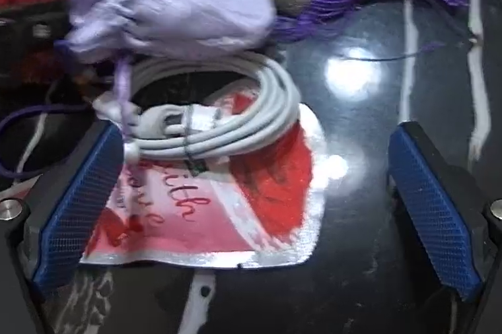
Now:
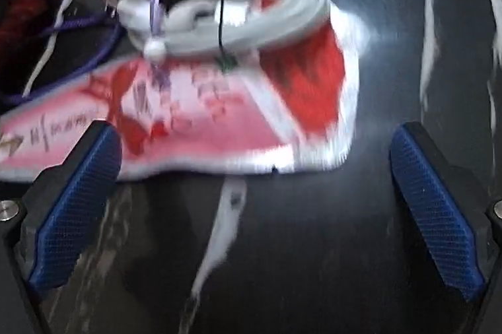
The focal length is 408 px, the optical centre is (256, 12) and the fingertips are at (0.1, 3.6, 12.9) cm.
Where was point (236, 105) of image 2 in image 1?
[204, 206]
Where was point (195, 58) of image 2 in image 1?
[167, 160]
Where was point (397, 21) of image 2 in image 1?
[371, 116]
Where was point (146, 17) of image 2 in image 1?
[118, 119]
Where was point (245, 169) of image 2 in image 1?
[212, 264]
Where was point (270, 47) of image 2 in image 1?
[238, 152]
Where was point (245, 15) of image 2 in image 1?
[213, 120]
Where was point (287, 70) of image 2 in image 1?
[255, 173]
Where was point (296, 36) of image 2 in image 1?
[264, 140]
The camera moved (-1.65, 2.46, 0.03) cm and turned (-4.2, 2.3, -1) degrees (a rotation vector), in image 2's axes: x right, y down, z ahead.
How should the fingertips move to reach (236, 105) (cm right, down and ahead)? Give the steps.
In image 1: (204, 206)
Lens distortion: too large to triangulate
Estimated depth: about 12.4 cm
Right of the camera = (x - centre x) * depth / focal length = (236 - 256) * 12.4 / 408 = -0.6 cm
Down from the camera = (y - centre y) * depth / focal length = (105 - 12) * 12.4 / 408 = 2.8 cm
Offset = (right, down, depth) - fingertips = (-0.6, 2.8, 12.4) - (0.1, 3.6, 12.9) = (-0.7, -0.8, -0.5) cm
Would closing now pinch that exact spot? yes
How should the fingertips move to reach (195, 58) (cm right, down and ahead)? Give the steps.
In image 1: (167, 160)
Lens distortion: too large to triangulate
Estimated depth: about 13.2 cm
Right of the camera = (x - centre x) * depth / focal length = (195 - 256) * 13.2 / 408 = -2.0 cm
Down from the camera = (y - centre y) * depth / focal length = (58 - 12) * 13.2 / 408 = 1.5 cm
Offset = (right, down, depth) - fingertips = (-2.0, 1.5, 13.2) - (0.1, 3.6, 12.9) = (-2.1, -2.1, 0.3) cm
Would closing now pinch that exact spot? no
